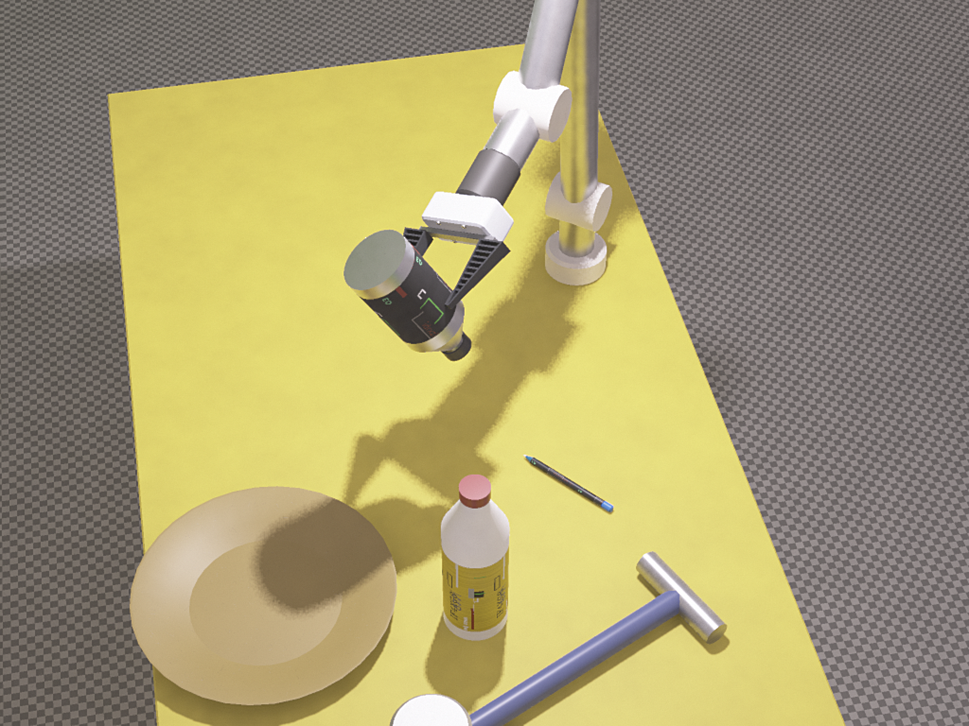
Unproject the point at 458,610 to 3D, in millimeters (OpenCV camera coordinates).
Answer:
(-25, 242, 1627)

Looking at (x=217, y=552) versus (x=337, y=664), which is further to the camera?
(x=217, y=552)

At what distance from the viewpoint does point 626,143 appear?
11.376ft

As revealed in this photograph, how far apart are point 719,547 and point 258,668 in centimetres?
49.0

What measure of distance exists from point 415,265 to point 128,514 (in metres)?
1.410

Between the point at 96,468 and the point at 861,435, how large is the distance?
132.9 cm

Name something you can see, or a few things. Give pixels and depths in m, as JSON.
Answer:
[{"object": "pen", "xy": [570, 483], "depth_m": 1.786}]

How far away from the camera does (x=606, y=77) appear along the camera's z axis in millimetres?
3620

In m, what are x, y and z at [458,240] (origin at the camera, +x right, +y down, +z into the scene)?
(-0.025, -0.119, 1.622)

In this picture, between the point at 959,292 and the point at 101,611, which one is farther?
the point at 959,292

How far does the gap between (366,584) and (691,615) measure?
0.327m

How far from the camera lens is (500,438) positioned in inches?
72.42

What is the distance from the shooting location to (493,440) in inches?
72.31

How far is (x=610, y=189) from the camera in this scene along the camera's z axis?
1946 mm

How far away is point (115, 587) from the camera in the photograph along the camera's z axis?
2.694 metres

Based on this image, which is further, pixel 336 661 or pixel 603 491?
pixel 603 491

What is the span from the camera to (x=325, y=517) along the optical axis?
1.743 meters

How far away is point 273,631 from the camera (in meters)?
1.660
